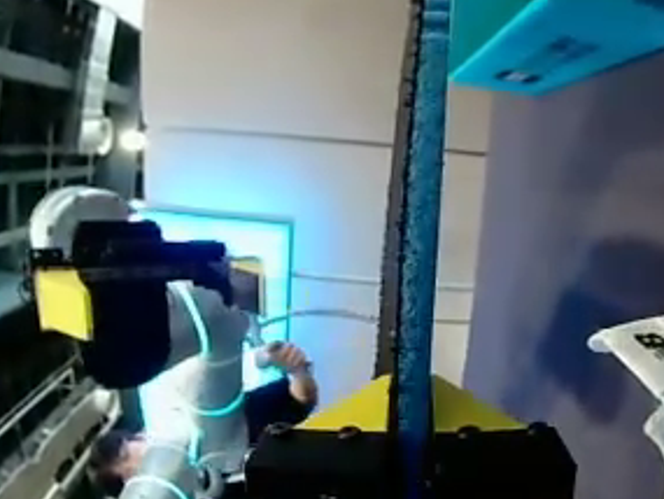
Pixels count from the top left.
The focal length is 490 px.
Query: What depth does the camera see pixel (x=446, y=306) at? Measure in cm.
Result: 212.3cm
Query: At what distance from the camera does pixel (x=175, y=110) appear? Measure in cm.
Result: 186.4cm
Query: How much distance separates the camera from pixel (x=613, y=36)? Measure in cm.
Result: 34.7cm
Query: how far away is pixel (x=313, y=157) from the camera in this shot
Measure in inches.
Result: 76.5in
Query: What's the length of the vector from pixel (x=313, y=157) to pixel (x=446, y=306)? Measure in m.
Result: 0.868m
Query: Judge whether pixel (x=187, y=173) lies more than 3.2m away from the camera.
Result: Nope
